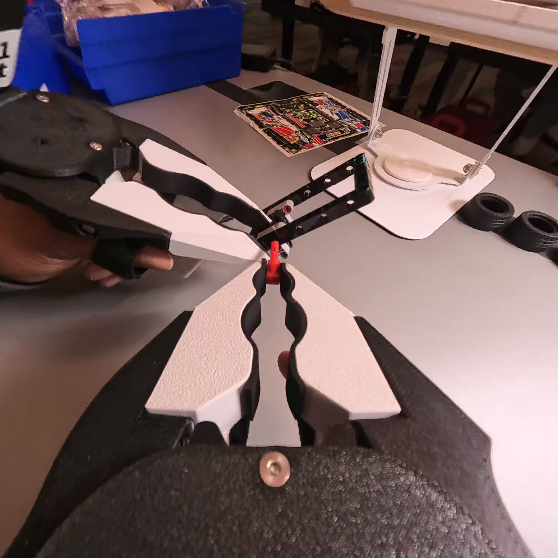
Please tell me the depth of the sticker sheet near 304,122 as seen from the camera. The depth is 17.2 in.
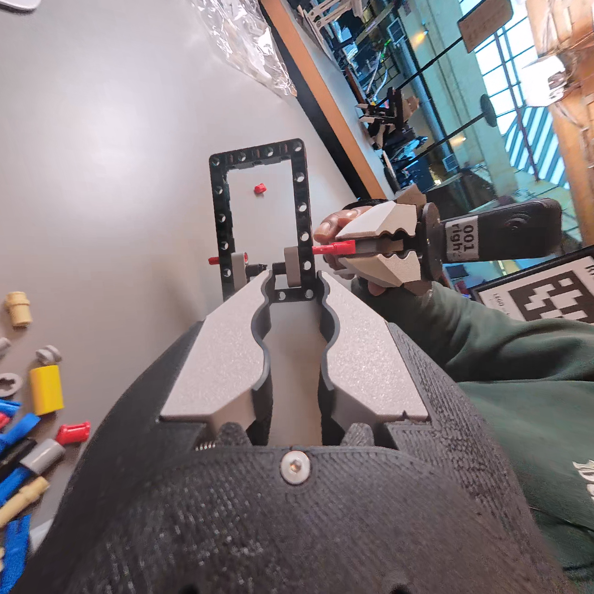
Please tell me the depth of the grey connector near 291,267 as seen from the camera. The depth is 5.5 in.
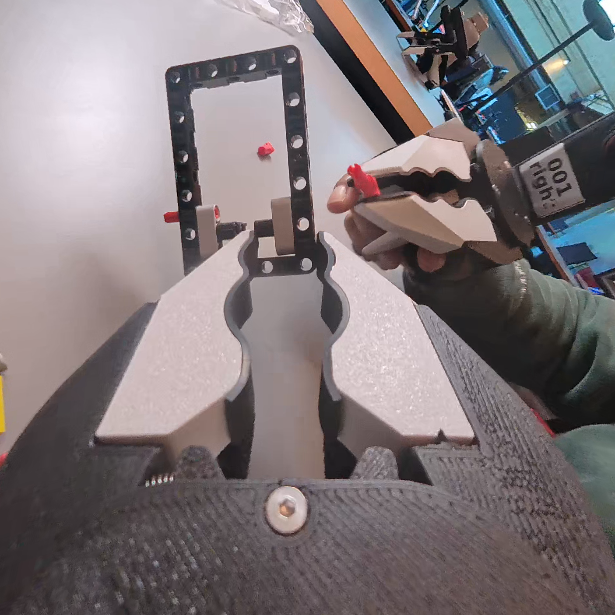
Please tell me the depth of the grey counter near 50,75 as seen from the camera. The depth is 6.1 in.
